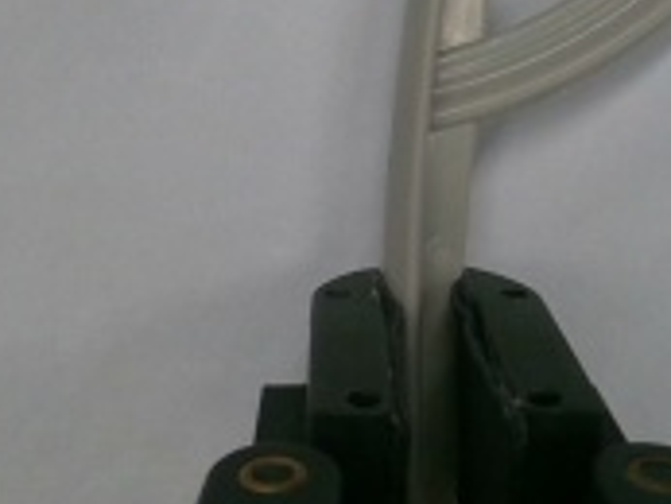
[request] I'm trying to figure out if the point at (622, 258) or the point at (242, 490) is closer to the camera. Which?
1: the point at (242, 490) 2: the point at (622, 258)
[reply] 1
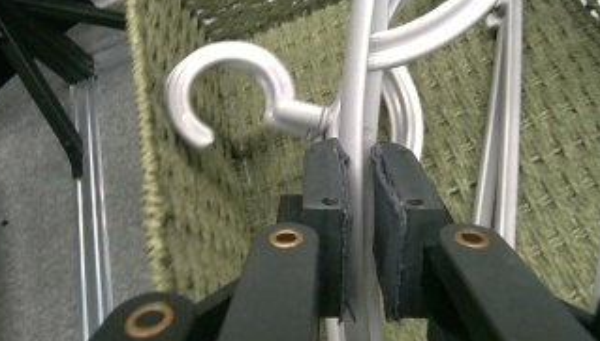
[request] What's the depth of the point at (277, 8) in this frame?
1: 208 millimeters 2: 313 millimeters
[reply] 2
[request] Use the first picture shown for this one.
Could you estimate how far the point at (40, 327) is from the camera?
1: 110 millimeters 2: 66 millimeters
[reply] 1
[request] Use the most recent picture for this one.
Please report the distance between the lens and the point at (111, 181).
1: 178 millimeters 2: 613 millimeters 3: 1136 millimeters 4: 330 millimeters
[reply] 3
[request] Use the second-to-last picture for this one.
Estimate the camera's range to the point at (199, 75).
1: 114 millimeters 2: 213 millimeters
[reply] 1
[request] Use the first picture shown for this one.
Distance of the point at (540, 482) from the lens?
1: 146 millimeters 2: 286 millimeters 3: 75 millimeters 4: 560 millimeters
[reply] 3
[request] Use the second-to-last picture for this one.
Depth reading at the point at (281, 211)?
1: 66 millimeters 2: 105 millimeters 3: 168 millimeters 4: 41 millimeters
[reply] 2
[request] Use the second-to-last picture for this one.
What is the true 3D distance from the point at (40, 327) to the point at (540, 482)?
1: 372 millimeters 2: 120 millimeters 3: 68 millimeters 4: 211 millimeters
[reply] 3
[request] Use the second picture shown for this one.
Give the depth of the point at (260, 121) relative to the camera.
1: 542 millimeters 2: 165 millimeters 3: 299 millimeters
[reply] 3
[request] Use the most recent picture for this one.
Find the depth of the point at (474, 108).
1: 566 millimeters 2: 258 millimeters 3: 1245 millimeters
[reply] 2
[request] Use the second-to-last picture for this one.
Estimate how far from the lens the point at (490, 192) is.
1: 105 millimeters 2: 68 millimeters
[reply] 1
